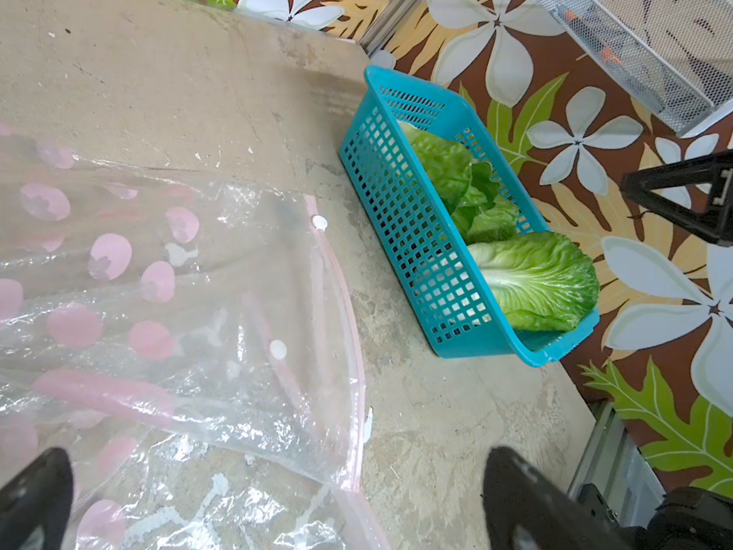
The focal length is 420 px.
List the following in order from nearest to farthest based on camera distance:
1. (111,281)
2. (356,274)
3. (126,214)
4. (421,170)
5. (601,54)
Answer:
1. (111,281)
2. (126,214)
3. (421,170)
4. (356,274)
5. (601,54)

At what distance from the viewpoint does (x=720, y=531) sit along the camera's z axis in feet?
1.410

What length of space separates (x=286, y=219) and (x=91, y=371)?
22.2 centimetres

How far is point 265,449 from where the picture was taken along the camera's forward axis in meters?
0.314

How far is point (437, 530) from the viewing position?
0.402 metres

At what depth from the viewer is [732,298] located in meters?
0.663

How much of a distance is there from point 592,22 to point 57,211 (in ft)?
2.078

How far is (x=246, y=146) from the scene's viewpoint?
1.439ft

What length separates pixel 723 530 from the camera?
0.428 metres

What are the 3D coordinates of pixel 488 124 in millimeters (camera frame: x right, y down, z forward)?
(208, -253, 782)

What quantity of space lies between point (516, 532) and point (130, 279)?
0.928ft

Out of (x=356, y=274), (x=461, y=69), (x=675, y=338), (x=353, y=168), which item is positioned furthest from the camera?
(x=461, y=69)

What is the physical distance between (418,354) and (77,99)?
16.33 inches

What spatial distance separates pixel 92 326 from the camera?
0.839ft

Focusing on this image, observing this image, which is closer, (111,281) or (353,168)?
(111,281)

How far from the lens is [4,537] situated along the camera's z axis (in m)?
0.065

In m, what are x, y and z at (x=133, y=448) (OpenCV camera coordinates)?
(-0.145, 0.101, 0.248)

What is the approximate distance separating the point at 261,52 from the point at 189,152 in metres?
0.245

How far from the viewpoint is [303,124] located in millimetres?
534

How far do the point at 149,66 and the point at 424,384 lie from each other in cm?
42.8

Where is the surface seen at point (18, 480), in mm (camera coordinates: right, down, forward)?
(-66, 37, 73)

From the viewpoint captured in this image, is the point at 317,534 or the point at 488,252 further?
the point at 488,252

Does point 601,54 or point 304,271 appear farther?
point 601,54
